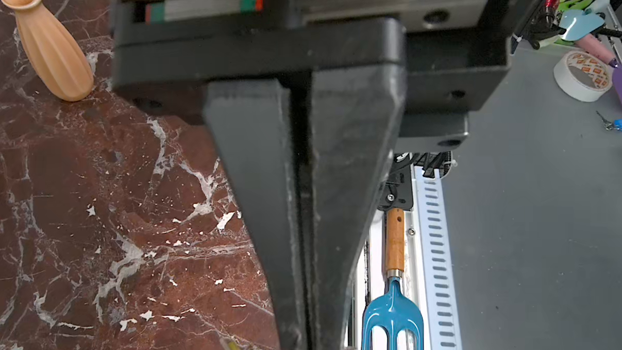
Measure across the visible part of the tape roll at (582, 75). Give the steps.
True size ≈ 9.2 cm
Edge pixels: (561, 58), (603, 94)
Size in pixels = √((603 - 561)² + (94 - 58)²) = 55 px
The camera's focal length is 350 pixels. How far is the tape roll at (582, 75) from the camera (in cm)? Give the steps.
Distance = focal length × true size / size in pixels = 350 × 9.2 / 55 = 58.5 cm
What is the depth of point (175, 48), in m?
0.083
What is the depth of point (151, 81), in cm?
8.3
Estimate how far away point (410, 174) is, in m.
0.496
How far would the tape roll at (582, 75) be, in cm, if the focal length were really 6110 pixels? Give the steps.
Distance = focal length × true size / size in pixels = 6110 × 9.2 / 55 = 1022.0 cm
